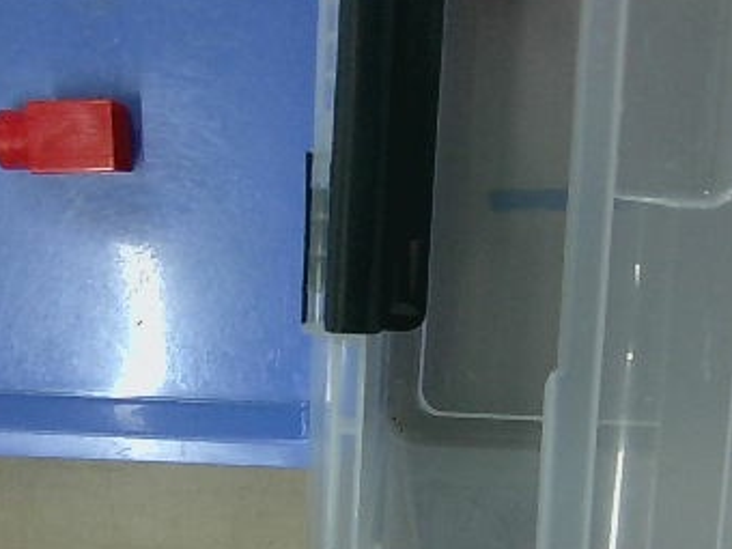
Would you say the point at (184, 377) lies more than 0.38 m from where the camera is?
Yes.
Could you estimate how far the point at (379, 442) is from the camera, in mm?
332 mm from the camera.
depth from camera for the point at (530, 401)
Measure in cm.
Approximately 48.3 cm.
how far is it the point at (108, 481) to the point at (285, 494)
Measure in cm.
About 8.7 cm apart.
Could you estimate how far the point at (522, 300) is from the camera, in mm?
Estimated at 479 mm.
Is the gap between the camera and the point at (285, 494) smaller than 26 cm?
No.
